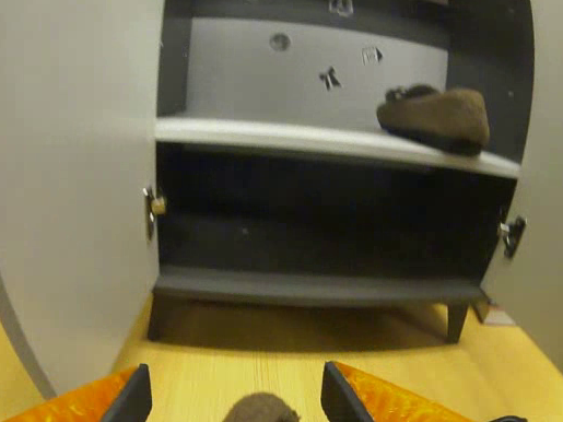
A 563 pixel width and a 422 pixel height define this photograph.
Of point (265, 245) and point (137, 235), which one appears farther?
point (265, 245)

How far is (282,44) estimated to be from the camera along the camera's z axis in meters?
0.549

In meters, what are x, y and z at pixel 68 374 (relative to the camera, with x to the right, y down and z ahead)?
(-0.132, 0.117, 0.167)

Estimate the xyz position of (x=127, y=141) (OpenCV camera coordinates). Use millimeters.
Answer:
(-127, -67, 266)

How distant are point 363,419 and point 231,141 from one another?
30.1 centimetres

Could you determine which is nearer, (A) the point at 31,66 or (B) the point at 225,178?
(A) the point at 31,66

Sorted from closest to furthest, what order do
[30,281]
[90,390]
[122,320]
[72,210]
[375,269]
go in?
[90,390] → [30,281] → [72,210] → [122,320] → [375,269]

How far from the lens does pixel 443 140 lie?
1.152 feet

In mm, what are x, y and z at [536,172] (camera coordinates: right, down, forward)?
(328, -58, 358)

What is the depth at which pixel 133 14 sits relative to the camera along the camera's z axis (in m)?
0.228

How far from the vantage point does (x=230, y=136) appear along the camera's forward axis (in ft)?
1.108

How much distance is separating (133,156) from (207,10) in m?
0.413

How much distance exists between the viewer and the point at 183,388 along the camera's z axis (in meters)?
0.338

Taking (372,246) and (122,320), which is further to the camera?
(372,246)

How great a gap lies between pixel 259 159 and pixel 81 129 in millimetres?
416

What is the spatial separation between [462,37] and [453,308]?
534mm

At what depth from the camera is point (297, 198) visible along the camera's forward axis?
61.9 centimetres

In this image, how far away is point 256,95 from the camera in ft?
1.909

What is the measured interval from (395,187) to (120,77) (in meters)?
0.526

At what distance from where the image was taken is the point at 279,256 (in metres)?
0.460

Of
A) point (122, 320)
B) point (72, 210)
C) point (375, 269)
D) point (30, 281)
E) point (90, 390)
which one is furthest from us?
point (375, 269)

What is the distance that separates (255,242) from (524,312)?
1.277 feet

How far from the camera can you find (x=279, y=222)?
1.850 ft
